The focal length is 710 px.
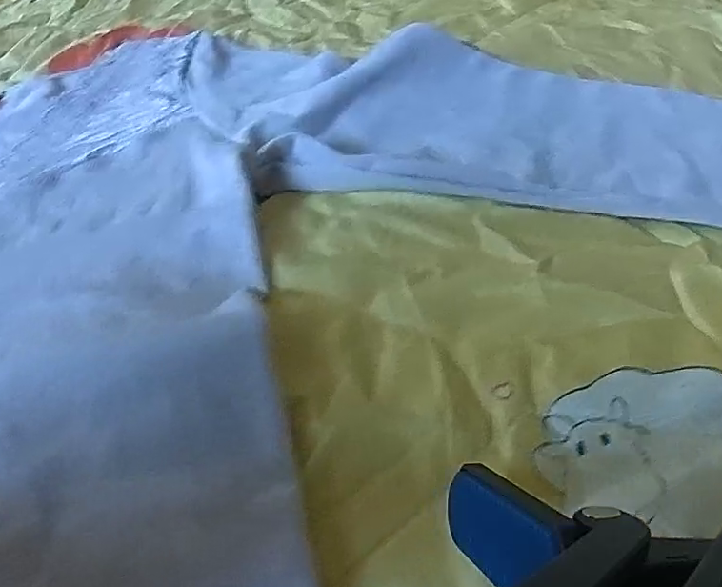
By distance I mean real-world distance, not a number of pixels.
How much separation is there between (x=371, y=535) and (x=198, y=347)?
3.13 inches

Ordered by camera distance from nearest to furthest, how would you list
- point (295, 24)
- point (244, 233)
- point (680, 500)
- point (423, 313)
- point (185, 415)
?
point (680, 500), point (185, 415), point (423, 313), point (244, 233), point (295, 24)

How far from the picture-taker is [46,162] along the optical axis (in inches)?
12.50

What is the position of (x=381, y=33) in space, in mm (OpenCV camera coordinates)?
(16, -152, 400)

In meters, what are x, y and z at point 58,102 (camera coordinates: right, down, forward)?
(-0.168, -0.110, 0.365)

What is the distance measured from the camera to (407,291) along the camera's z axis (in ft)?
0.754

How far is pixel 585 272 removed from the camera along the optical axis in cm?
23.0

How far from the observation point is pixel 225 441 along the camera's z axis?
0.184m

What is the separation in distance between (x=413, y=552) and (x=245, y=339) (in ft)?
0.265

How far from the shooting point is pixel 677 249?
0.234m

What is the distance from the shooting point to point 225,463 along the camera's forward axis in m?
0.178

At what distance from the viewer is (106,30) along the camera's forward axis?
1.486 ft

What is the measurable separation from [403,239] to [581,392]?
0.286 ft

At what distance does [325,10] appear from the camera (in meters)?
0.439

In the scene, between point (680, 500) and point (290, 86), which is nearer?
point (680, 500)

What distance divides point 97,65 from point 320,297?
267 mm

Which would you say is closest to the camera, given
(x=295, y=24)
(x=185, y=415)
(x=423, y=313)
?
(x=185, y=415)

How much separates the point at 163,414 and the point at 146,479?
0.070 ft

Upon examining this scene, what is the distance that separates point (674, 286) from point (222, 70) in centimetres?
26.2

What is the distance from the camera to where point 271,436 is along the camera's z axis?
0.602 feet

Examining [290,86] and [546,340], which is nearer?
[546,340]

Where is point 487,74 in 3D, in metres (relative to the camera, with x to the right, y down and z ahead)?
(0.063, -0.104, 0.328)
